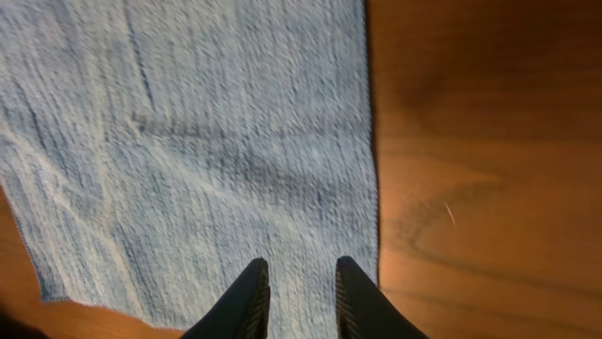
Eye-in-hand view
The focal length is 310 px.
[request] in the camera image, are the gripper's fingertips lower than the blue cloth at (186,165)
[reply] Yes.
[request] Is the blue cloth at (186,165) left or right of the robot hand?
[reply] Should be left.
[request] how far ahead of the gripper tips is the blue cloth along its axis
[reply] Approx. 0.096 m.
